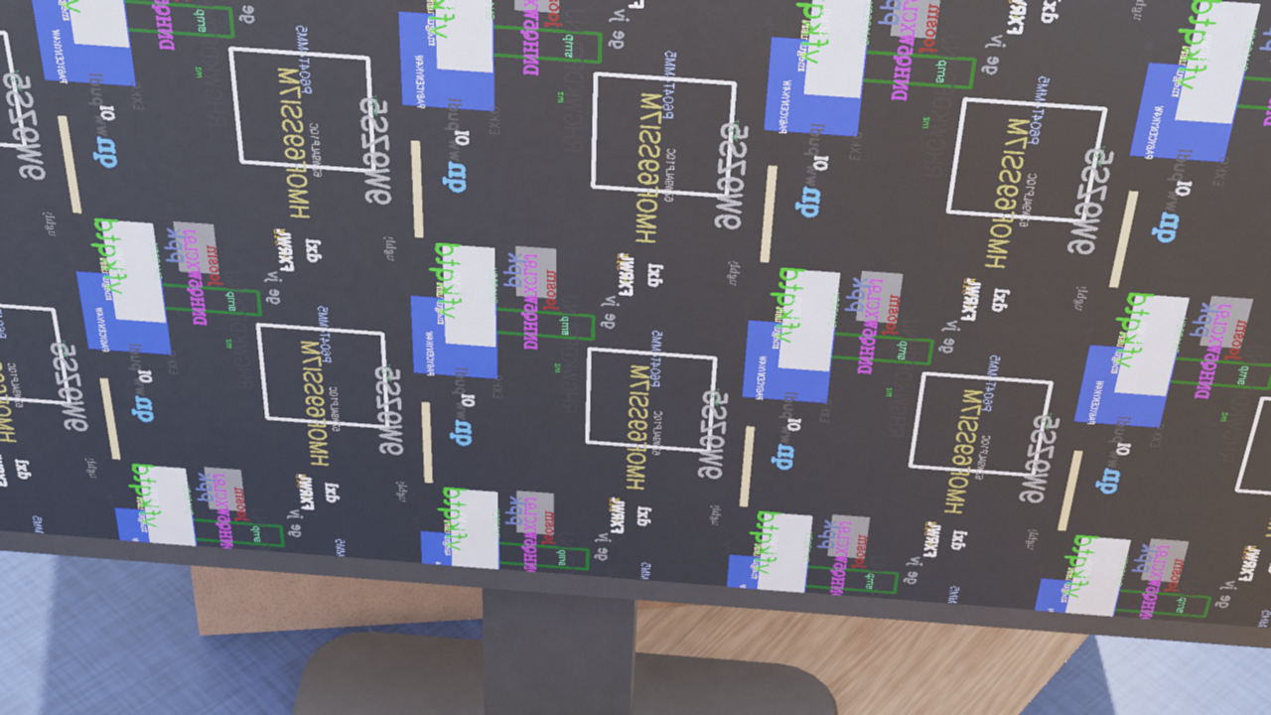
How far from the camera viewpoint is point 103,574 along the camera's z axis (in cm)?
103.5

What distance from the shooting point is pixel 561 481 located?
810 mm

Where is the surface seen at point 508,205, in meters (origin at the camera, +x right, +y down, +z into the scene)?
(-0.039, -0.046, 0.733)

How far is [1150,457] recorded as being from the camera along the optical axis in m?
0.78

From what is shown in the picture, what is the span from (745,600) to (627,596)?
0.136 feet

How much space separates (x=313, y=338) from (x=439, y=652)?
254mm

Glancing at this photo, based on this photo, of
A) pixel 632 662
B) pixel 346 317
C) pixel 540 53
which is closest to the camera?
pixel 540 53

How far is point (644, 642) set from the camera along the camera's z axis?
1015mm

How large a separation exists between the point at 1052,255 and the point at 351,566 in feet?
0.90

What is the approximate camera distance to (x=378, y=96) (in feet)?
2.33

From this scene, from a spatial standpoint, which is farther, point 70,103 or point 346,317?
point 346,317

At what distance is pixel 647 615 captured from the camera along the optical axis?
1026 mm

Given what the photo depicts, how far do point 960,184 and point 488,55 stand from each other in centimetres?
14.5

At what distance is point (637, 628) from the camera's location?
1021 mm

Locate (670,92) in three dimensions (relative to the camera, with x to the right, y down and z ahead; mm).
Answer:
(10, -77, 700)

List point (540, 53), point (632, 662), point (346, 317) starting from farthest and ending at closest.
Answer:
point (632, 662), point (346, 317), point (540, 53)

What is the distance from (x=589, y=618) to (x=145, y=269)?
0.702 ft

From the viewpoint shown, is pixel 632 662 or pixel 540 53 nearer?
pixel 540 53

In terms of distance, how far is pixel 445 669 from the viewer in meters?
0.99

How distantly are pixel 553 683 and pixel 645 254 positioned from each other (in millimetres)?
219

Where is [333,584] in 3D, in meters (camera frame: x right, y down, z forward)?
(-0.125, 0.094, 0.998)

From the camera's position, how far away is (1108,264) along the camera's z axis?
0.73 metres
